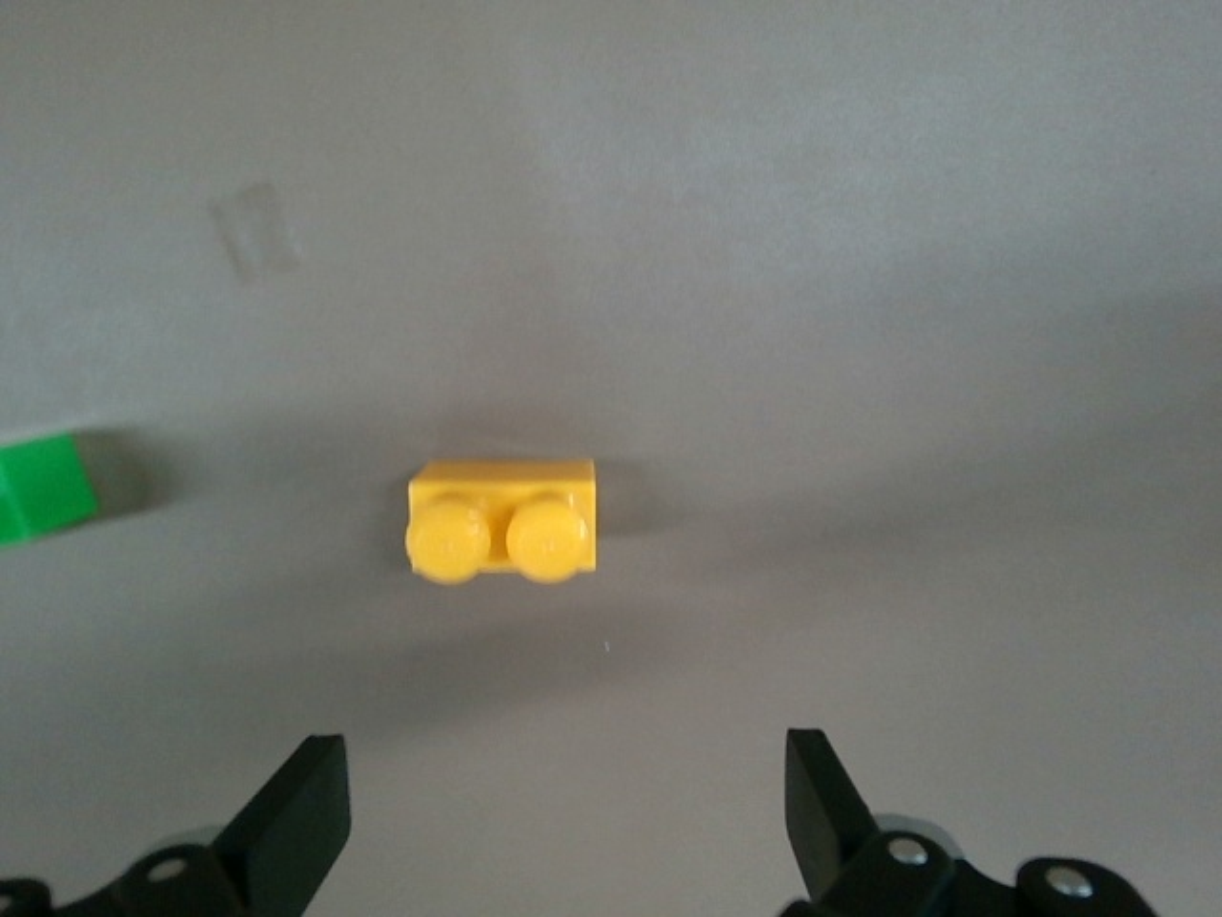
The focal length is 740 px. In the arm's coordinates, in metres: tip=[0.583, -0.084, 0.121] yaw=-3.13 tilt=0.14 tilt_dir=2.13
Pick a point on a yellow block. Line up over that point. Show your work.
Yellow block: pixel (482, 516)
Spot straight below the gripper: (565, 557)
Gap right in the picture ≈ -0.027 m
Gap up in the picture ≈ 0.030 m
Picture right, in the arm's axes = (cos(yaw), sin(yaw)) = (cos(-3.13), sin(-3.13)) = (-1.000, -0.012)
Picture up, in the arm's axes = (-sin(yaw), cos(yaw)) = (0.012, -1.000)
Move = gap right * picture right + gap up * picture up = -0.027 * (-1.000, -0.012) + 0.030 * (0.012, -1.000) = (0.027, -0.030) m
New position = tip + move = (0.583, -0.084) + (0.027, -0.030) = (0.610, -0.114) m
Length of the move = sqrt(0.027^2 + (-0.030)^2) = 0.040 m
Already lined up (within 0.02 m)? 0.040 >= 0.02, so no
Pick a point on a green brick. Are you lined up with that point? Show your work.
Green brick: pixel (44, 486)
Spot straight below the gripper: (565, 557)
Gap right in the picture ≈ -0.176 m
Gap up in the picture ≈ 0.041 m
Picture right, in the arm's axes = (cos(yaw), sin(yaw)) = (cos(-3.13), sin(-3.13)) = (-1.000, -0.012)
Picture up, in the arm's axes = (-sin(yaw), cos(yaw)) = (0.012, -1.000)
Move = gap right * picture right + gap up * picture up = -0.176 * (-1.000, -0.012) + 0.041 * (0.012, -1.000) = (0.176, -0.039) m
New position = tip + move = (0.583, -0.084) + (0.176, -0.039) = (0.759, -0.123) m
Length of the move = sqrt(0.176^2 + (-0.039)^2) = 0.180 m
Lined up (within 0.02 m)? 0.180 >= 0.02, so no
